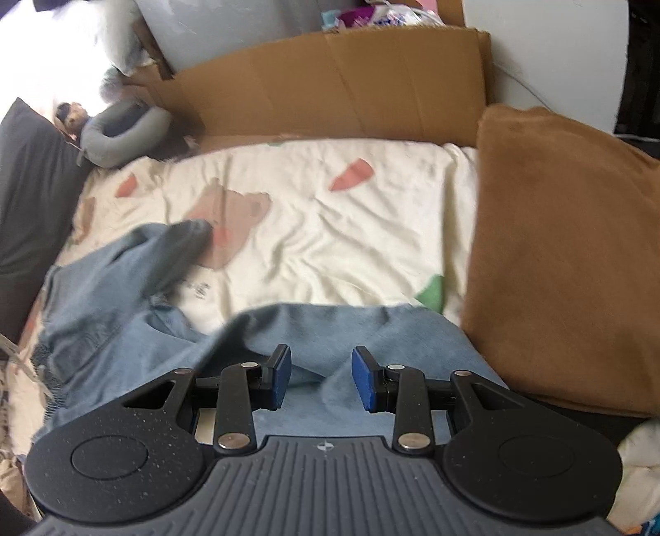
Relative to the camera, is the surface at 165,78 farther off than the surface at 549,85?
Yes.
Between the surface at 453,346 and the surface at 106,209, which is at greater depth?
The surface at 106,209 is the farther one.
Depth check: is the surface at 417,372 in front of the surface at 391,226 from the camera's point of view?
Yes.
How far does the surface at 453,346 sit from the surface at 165,78? (in meters)
Estimated: 0.897 meters.
depth of the surface at 312,149
(in meters)
Looks like 0.505 meters.
Give the 3D distance separating the surface at 549,85 and the surface at 312,149. (in meters)
Looks like 0.397 meters.
How far do you reckon the surface at 106,209 is from the surface at 391,226? (in meters)
About 0.686 meters, straight-line.
